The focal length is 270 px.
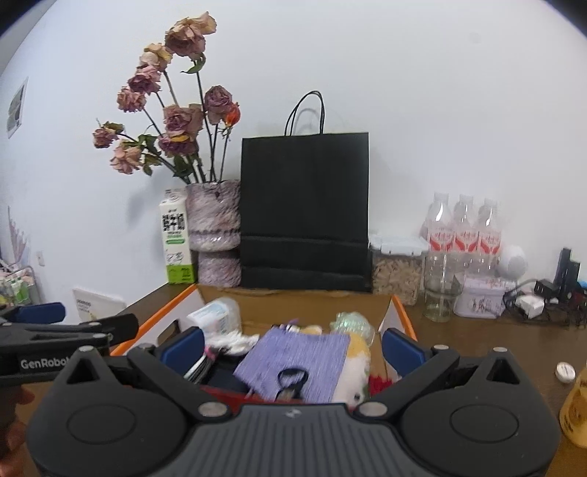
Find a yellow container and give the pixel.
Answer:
(576, 411)

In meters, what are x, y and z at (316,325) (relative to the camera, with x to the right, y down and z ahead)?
(0.035, 0.096, 0.425)

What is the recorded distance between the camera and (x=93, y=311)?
961 mm

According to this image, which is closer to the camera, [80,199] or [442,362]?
[442,362]

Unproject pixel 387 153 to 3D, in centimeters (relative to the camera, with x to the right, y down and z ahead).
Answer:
(20.0, -23.9, 52.9)

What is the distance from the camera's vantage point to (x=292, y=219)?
514 millimetres

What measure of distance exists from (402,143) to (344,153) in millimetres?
170

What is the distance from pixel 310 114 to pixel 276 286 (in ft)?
1.27

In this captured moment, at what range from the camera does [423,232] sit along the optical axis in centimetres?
54.0

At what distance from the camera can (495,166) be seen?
18.20 inches

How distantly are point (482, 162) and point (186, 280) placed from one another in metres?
0.76

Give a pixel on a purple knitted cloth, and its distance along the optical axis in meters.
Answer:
(297, 363), 0.269 meters

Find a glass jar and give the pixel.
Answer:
(438, 293)

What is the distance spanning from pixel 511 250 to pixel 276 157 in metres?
0.54

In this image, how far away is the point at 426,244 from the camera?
1.564ft

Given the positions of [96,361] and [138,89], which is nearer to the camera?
[96,361]

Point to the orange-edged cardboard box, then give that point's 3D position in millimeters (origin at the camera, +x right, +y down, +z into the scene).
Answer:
[400,315], at (141, 68, 341)

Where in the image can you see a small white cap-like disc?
(564, 372)

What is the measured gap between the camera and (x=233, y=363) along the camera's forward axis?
0.30 metres

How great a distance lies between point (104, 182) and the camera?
75.0cm

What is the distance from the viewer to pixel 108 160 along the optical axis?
0.72m
